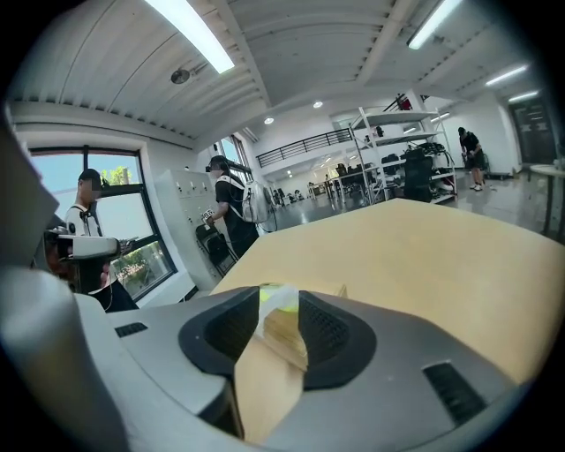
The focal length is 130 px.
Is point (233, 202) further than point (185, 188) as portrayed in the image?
No

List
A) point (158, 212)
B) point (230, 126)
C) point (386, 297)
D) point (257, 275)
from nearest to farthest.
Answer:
point (386, 297) → point (257, 275) → point (158, 212) → point (230, 126)

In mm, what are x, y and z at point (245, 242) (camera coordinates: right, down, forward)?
(-377, 187, 1386)

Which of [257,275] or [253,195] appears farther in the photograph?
[253,195]

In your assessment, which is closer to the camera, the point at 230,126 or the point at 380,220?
the point at 380,220

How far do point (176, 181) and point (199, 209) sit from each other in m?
0.532

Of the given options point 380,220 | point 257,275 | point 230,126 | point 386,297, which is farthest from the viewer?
point 230,126

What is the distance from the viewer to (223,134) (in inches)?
90.69

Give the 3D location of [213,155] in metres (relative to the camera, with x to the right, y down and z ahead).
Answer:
(-1.855, -1.880, 3.178)

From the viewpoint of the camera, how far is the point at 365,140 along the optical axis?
1.973 m

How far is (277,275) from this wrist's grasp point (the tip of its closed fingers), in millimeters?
317

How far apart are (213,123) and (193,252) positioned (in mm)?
2475

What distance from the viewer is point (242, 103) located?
1.894m

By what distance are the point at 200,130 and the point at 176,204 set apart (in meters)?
1.815

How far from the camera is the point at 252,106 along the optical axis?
6.574 feet

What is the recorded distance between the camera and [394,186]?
1.642 m

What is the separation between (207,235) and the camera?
183.8cm

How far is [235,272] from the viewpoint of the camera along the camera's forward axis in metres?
0.511

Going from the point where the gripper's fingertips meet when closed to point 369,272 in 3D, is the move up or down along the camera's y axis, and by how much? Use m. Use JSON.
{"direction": "down", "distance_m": 0.062}

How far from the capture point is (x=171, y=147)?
188.8cm

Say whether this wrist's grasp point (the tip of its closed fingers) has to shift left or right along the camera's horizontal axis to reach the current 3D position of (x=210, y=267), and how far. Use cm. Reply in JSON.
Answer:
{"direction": "left", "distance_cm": 102.4}

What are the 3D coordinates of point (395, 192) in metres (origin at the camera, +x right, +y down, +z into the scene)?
(1.765, -0.491, 1.660)

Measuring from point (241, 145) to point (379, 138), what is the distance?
484.9 centimetres

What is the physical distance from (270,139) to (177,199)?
5.055 m

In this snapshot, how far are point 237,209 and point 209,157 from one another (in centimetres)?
274.4

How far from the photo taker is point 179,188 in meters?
1.550

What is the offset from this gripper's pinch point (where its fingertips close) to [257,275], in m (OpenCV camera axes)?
(-0.076, 0.123, 0.333)
